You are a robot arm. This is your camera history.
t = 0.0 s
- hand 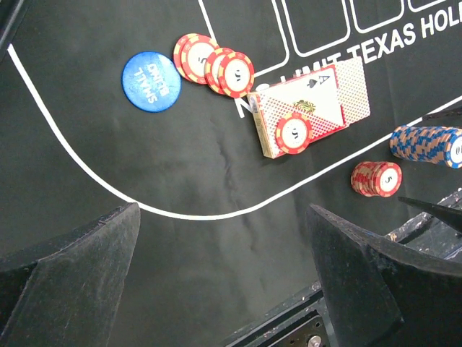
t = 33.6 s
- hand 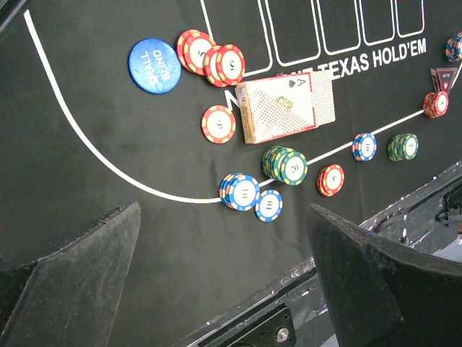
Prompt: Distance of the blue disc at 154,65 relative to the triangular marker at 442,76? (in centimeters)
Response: 49.7 cm.

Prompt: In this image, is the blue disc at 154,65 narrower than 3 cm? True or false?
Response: False.

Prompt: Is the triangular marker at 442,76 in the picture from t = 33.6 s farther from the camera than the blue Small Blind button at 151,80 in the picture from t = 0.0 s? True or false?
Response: True.

